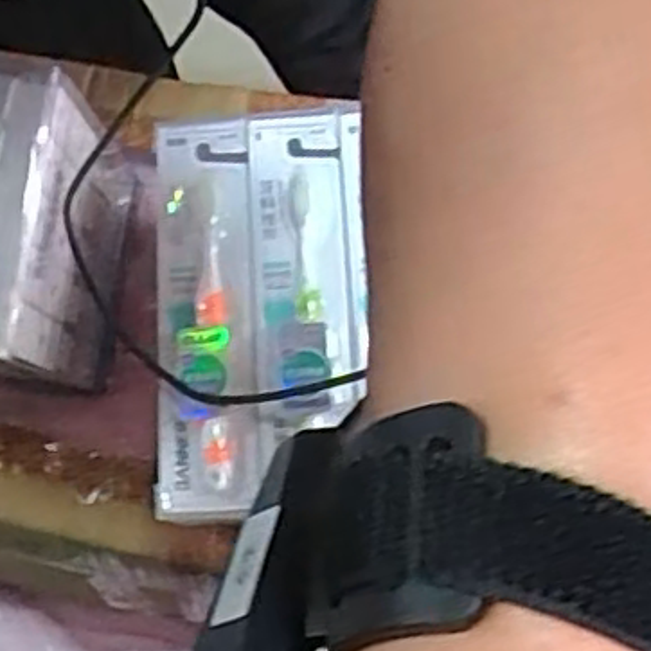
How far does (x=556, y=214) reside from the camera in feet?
0.564

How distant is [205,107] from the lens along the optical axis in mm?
782

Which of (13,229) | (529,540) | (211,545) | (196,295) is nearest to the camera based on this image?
(529,540)

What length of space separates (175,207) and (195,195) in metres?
0.015

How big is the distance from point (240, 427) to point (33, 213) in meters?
0.168

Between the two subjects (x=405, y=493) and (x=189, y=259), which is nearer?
(x=405, y=493)

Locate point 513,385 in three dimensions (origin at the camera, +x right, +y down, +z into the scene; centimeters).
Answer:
(2.9, 0.9, 16.4)

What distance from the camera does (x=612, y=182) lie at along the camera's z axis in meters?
0.173

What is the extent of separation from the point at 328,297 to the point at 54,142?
0.586 feet

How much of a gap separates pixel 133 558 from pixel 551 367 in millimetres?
594

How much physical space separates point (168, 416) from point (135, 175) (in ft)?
0.769

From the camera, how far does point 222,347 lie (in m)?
0.602

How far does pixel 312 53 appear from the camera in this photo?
3.220 feet

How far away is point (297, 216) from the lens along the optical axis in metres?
0.630

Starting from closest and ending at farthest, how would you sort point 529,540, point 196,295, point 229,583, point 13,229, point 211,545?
point 529,540
point 229,583
point 13,229
point 196,295
point 211,545

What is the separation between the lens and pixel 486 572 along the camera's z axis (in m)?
0.148

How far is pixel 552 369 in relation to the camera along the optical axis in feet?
0.534

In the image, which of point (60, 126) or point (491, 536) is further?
point (60, 126)

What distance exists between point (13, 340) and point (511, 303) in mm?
425

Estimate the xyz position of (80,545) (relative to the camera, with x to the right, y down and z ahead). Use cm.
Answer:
(-17.3, 15.5, 73.7)

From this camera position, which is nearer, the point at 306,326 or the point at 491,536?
the point at 491,536

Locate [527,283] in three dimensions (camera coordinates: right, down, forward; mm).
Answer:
(32, -7, 168)

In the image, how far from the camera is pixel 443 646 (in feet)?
0.486
